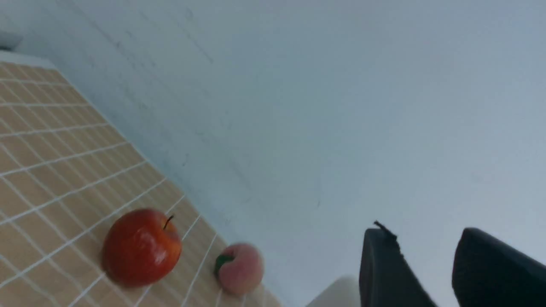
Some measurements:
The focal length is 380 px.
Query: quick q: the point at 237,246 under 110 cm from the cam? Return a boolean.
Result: True
